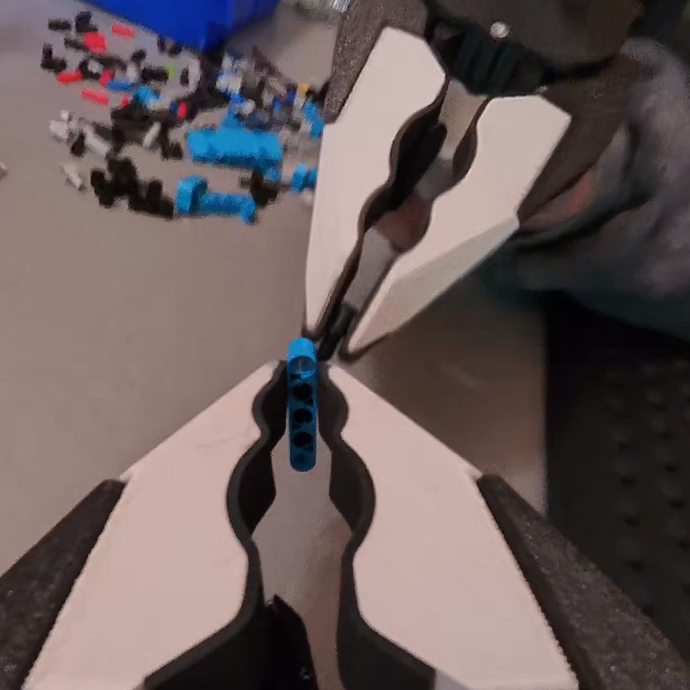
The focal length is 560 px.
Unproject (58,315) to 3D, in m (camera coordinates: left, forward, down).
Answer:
(0.122, 0.234, -0.010)

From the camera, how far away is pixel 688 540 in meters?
0.24

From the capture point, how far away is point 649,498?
0.25 metres

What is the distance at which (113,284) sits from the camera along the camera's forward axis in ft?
0.85

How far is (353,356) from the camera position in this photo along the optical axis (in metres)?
0.16

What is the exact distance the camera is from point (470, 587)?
7.3 centimetres

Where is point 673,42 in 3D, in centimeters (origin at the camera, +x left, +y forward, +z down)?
(-65.3, 128.0, -58.9)

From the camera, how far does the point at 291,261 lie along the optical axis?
1.044 feet

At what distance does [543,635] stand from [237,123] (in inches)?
15.64

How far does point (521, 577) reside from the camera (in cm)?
7.5

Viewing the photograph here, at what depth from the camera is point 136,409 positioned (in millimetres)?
214

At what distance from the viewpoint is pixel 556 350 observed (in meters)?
0.33

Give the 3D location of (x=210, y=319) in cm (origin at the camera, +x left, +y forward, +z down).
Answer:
(6.4, 26.4, -0.9)
